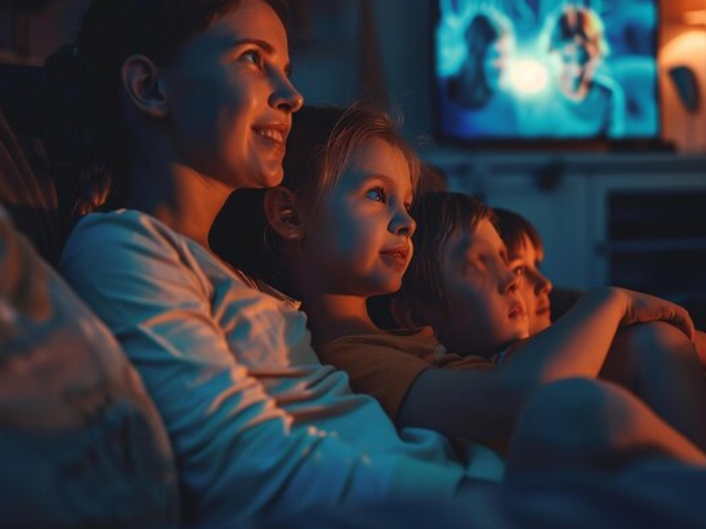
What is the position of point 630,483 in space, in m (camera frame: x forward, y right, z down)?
(0.45, 0.14, 0.11)

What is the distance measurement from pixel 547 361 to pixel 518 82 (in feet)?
11.3

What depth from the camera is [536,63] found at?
13.6ft

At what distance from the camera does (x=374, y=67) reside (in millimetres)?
3795

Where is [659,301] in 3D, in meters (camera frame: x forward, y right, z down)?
(1.12, 0.40, 0.05)

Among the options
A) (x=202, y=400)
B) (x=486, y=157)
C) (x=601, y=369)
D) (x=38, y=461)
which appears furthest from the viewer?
(x=486, y=157)

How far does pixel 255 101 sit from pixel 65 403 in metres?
0.54

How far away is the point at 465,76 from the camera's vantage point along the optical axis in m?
4.08

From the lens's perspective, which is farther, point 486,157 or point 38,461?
point 486,157

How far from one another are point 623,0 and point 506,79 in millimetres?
738

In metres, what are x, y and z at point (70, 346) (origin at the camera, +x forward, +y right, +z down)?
(0.58, -0.19, 0.05)

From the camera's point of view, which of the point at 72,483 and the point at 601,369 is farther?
the point at 601,369

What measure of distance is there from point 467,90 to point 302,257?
3.05m

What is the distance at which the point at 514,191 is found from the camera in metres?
3.84

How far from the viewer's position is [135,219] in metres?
0.85

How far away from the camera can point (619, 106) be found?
4.25m

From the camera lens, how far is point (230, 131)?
3.30ft

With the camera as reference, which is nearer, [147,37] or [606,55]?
[147,37]

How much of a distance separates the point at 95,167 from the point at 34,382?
58 cm

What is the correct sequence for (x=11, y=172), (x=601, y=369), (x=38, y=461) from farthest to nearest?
1. (x=601, y=369)
2. (x=11, y=172)
3. (x=38, y=461)

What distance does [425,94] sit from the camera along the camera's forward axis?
434 centimetres

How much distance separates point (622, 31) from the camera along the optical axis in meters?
4.26

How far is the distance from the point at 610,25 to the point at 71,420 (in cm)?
416
